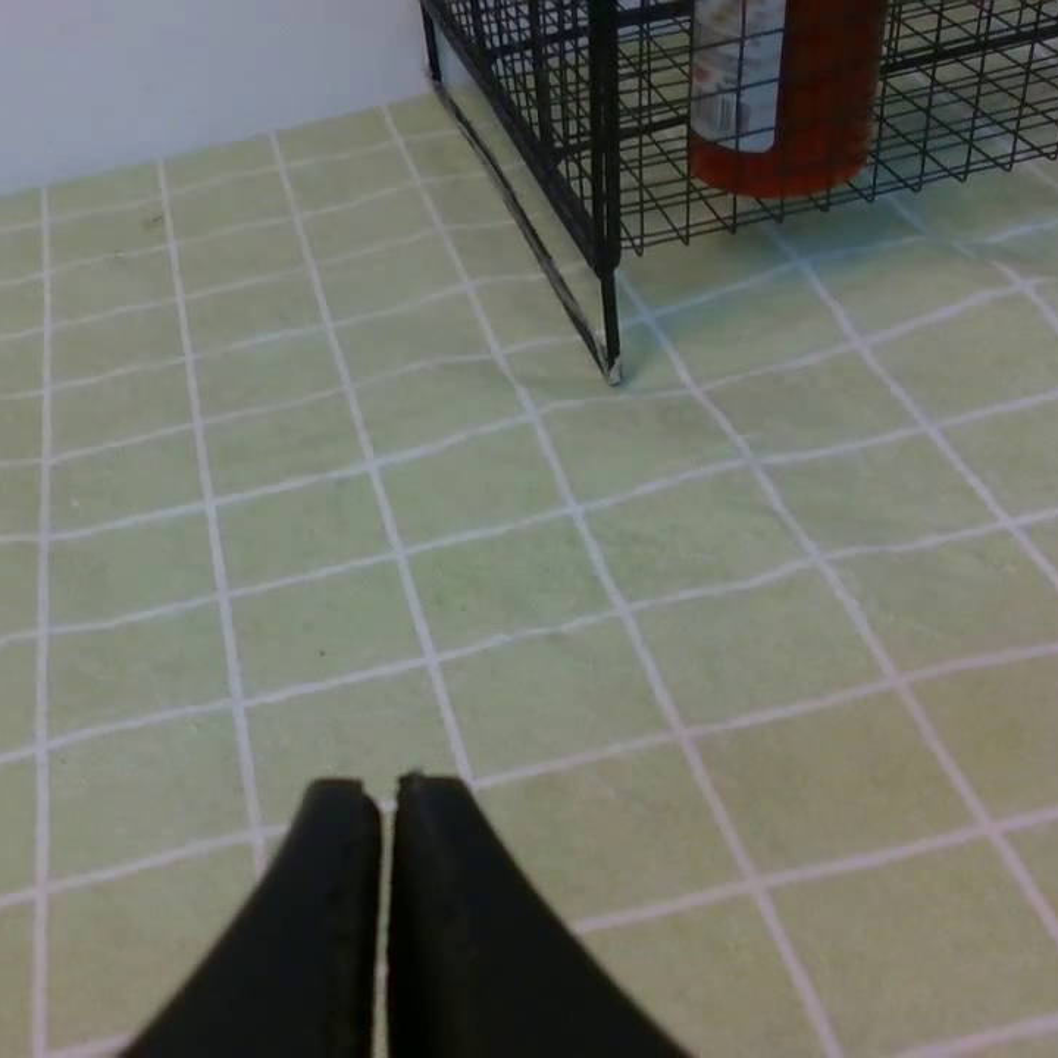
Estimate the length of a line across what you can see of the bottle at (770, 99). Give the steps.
Physical size ≈ 4.9 cm
Edges: (691, 99), (873, 99)
Apparent size = 873 − 691 = 182 px
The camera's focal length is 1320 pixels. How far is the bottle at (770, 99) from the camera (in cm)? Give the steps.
Distance from the camera = focal length × physical size ÷ apparent size = 1320 × 4.9 ÷ 182 = 35.5 cm
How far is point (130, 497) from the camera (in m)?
0.386
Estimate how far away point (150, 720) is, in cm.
31.8
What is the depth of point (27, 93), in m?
0.526
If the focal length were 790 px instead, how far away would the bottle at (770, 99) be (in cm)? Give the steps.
Distance from the camera = focal length × physical size ÷ apparent size = 790 × 4.9 ÷ 182 = 21.3 cm
